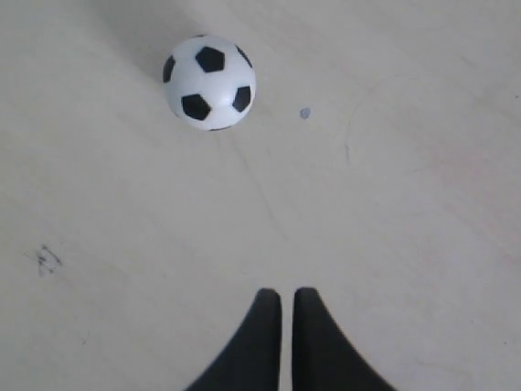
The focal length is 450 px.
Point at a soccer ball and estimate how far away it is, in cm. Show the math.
Location: (207, 73)
Opposite edges: (201, 36), (219, 130)
Size in pixels = √((219 − 201)² + (130 − 36)²) = 96 px
Actual size ≈ 3.3 cm
Depth = focal length × actual size ÷ size in pixels = 450 × 3.3 ÷ 96 = 15.5 cm
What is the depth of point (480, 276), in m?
0.195
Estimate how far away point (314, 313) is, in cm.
10.1
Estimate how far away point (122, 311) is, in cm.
19.3
